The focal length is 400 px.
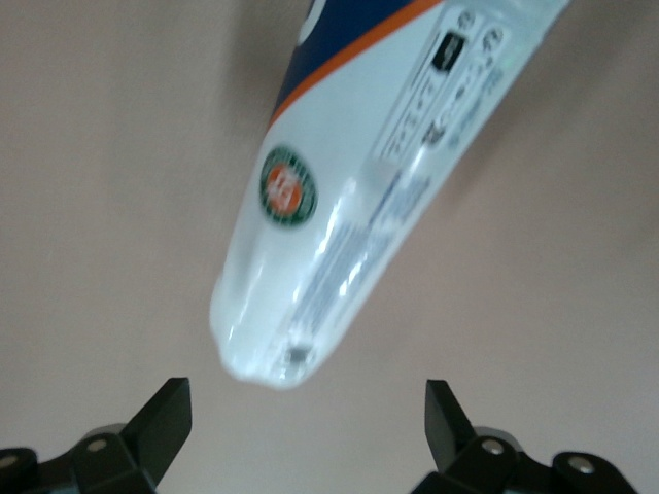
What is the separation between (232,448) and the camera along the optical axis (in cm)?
39.7

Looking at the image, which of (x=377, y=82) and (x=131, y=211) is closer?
(x=377, y=82)

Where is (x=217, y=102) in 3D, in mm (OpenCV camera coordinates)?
(-55, -71, 190)

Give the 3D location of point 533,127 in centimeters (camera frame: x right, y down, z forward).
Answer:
(9.6, -5.9, 18.9)

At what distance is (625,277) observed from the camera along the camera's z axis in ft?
0.79

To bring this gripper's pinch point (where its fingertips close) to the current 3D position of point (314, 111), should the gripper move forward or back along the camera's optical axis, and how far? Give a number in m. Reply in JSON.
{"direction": "back", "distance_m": 0.039}

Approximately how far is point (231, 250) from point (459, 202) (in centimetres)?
12.3

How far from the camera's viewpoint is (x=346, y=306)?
0.568 feet

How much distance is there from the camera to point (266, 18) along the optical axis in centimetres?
16.8

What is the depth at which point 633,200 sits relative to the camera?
0.686 ft

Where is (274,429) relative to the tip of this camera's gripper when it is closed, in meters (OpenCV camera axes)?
(-0.044, 0.104, 0.206)

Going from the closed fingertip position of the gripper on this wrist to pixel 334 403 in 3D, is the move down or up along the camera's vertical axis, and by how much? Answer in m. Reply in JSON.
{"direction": "down", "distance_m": 0.068}

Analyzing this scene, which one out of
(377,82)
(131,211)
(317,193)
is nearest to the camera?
(377,82)

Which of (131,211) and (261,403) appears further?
(261,403)

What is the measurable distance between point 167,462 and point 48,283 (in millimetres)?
203

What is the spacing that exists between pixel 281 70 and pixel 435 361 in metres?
0.23

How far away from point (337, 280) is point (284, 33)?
0.356 feet

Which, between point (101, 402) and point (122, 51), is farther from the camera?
point (101, 402)

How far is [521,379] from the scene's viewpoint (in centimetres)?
30.5

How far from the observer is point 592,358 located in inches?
11.29

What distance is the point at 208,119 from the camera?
0.20 m

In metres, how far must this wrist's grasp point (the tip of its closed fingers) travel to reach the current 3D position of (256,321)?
0.04

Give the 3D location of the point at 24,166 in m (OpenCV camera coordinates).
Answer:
(-0.169, -0.047, 0.217)

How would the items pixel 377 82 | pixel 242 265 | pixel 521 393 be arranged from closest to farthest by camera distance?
pixel 377 82 → pixel 242 265 → pixel 521 393

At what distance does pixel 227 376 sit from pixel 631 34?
12.82 inches

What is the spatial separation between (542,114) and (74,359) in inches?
14.56

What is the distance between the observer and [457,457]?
10.2 cm
